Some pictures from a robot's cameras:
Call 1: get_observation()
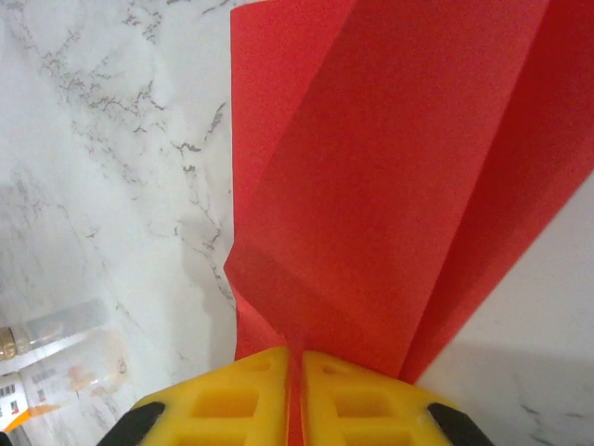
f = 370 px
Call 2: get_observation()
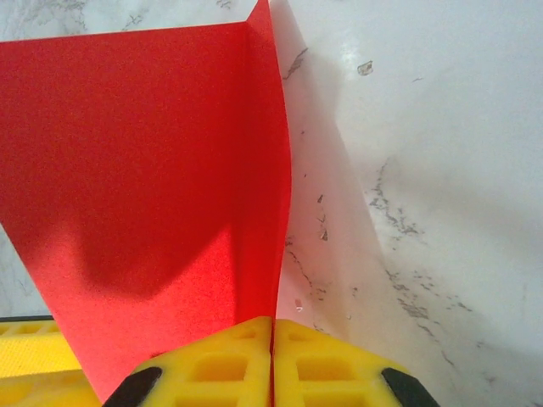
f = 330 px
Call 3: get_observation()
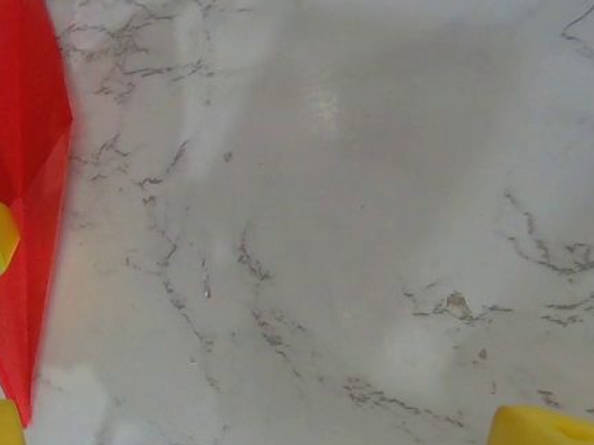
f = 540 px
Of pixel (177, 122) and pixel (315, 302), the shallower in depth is pixel (315, 302).
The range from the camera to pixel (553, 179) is 12 centimetres.
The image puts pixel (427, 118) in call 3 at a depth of 14 centimetres.
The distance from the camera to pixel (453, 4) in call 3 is 14 centimetres.
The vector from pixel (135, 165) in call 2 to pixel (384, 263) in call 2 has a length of 7 centimetres.
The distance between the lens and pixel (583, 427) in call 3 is 8 centimetres.
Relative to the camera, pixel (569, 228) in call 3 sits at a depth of 12 centimetres.
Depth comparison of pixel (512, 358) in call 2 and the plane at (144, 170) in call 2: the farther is the plane at (144, 170) in call 2.
